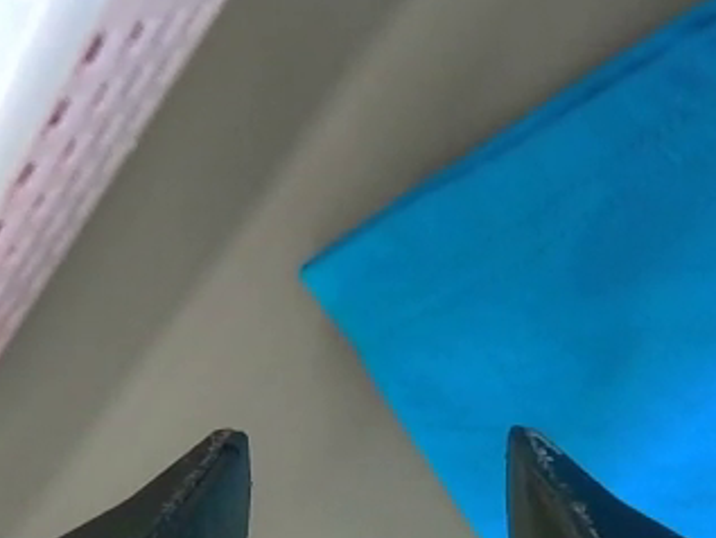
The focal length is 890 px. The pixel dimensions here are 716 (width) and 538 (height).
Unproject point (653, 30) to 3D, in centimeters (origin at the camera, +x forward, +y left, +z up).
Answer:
(15.3, -5.1, 4.0)

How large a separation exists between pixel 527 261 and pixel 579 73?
0.035 metres

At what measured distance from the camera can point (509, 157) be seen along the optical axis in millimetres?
165

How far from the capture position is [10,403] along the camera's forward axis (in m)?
0.218

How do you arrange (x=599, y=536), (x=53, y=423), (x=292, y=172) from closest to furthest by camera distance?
(x=599, y=536) < (x=292, y=172) < (x=53, y=423)

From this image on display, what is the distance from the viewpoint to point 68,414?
21.3cm

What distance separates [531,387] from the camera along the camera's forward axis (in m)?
0.173

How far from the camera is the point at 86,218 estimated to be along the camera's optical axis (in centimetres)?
19.7

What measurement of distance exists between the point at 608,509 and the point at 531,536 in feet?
0.066

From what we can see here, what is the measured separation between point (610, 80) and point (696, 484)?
0.078 m

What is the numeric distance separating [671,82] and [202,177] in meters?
0.094

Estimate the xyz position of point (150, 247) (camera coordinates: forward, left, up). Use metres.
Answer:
(0.195, 0.045, 0.004)

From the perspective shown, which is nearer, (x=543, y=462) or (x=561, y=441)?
(x=543, y=462)

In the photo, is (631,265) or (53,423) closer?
(631,265)

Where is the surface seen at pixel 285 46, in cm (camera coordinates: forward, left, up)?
(17.5, 1.4, 4.3)

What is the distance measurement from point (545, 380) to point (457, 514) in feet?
0.119

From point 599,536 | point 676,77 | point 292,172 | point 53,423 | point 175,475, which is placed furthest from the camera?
point 53,423

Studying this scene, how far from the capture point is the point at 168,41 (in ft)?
0.491

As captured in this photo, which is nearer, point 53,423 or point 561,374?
point 561,374

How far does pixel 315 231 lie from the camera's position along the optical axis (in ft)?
0.595

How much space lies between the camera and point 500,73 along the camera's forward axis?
163mm

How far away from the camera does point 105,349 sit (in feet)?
0.672

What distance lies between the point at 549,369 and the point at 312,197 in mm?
58
